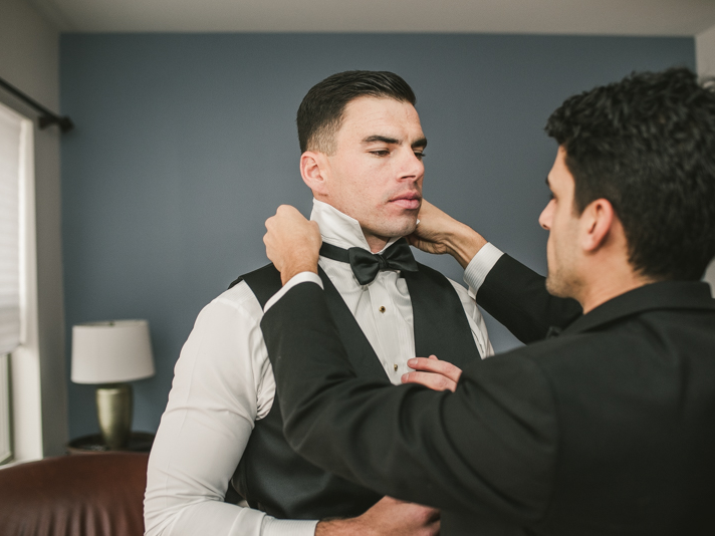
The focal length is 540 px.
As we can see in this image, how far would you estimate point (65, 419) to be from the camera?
11.7ft

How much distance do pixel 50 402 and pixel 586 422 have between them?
352 centimetres

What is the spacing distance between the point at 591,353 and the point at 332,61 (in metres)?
3.41

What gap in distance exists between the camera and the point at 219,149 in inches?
143

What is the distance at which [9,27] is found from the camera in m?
2.95

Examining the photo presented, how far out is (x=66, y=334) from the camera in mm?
3579

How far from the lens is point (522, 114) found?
149 inches

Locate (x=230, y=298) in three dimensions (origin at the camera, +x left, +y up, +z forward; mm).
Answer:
(260, -63, 1115)

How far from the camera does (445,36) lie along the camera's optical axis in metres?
3.77

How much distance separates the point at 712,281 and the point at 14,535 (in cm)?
430

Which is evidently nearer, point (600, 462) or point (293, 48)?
point (600, 462)

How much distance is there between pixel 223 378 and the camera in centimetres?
105

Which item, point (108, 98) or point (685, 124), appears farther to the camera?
point (108, 98)

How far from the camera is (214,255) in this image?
3640mm

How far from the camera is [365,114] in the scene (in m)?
1.26

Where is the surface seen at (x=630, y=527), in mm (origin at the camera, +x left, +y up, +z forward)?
(-374, -356, 736)

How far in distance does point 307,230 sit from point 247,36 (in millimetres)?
3023

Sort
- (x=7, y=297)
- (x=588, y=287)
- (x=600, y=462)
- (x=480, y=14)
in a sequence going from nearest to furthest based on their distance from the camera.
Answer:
(x=600, y=462), (x=588, y=287), (x=7, y=297), (x=480, y=14)

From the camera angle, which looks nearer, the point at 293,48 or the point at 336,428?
the point at 336,428

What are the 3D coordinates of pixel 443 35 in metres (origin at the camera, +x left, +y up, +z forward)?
(-0.60, 1.62, 3.77)

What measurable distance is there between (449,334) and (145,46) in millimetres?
3301

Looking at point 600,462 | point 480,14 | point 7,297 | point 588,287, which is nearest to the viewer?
point 600,462

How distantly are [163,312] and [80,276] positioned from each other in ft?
1.89
